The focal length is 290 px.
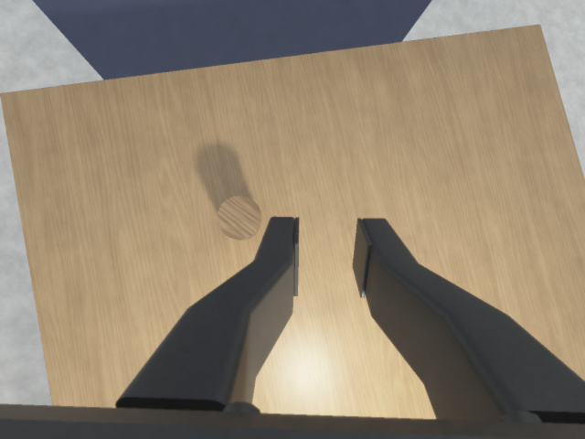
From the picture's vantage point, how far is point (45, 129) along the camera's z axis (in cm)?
41.1

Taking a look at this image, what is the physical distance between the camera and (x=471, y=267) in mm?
480

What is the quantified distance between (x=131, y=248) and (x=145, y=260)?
0.026 meters

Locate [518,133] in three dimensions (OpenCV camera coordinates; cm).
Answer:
(40.0, -15.3, 51.5)

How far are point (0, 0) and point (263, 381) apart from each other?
5.491ft

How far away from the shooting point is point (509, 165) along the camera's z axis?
1.664ft

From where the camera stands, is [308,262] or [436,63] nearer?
[308,262]

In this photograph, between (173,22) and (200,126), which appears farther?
(173,22)

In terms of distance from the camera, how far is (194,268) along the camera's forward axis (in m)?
0.422

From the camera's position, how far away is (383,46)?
1.623ft

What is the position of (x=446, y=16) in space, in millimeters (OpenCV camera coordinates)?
(729, -958, 1380)

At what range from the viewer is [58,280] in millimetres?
397

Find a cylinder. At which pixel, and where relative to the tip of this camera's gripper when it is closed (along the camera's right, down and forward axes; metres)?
[239,218], offset (-0.077, -0.011, 0.244)

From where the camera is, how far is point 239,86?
0.455m

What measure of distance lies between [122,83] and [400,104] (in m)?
0.438

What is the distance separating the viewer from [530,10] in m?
1.449

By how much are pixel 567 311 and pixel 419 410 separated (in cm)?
30.9

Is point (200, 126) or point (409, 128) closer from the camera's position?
point (200, 126)
